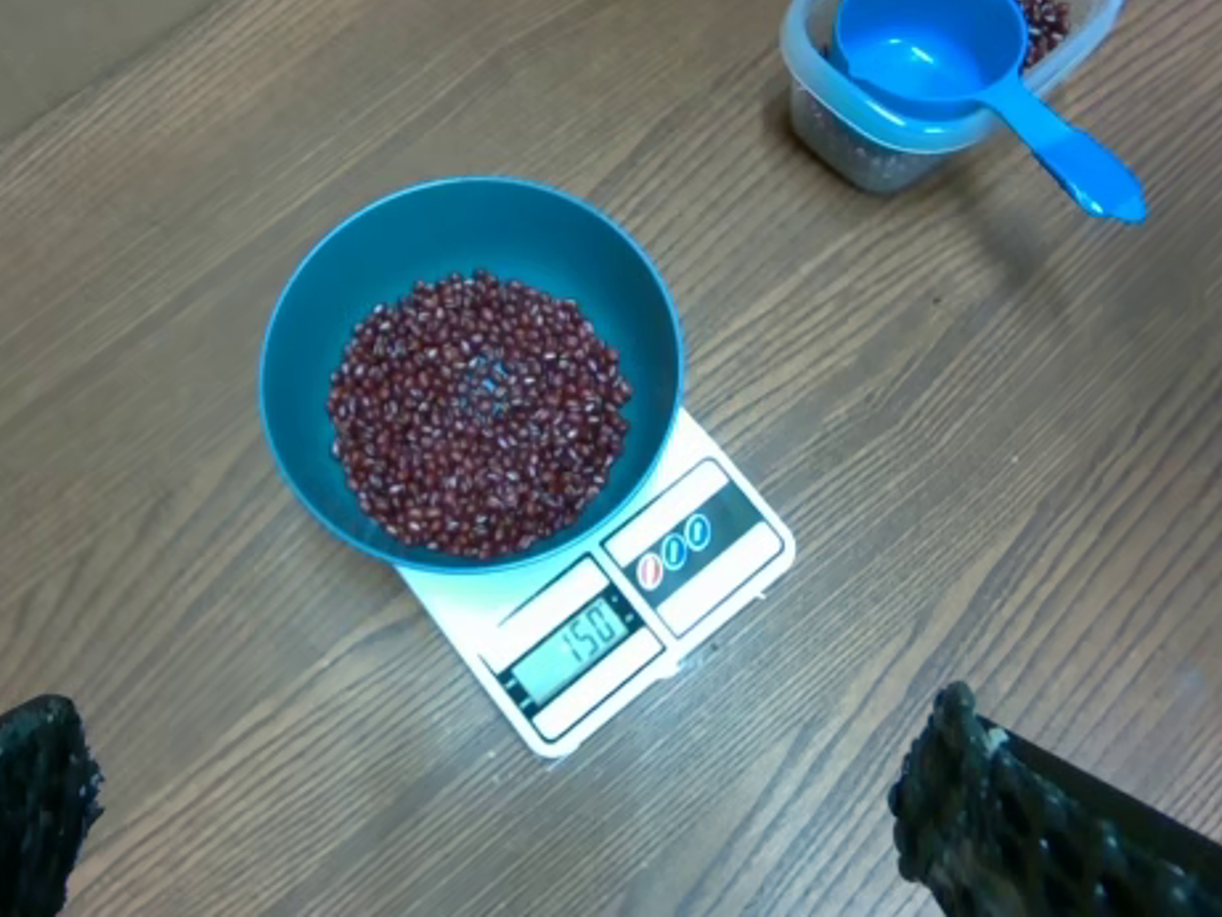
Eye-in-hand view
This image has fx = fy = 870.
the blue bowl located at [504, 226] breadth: 6.6 inches
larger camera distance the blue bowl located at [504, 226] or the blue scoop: the blue scoop
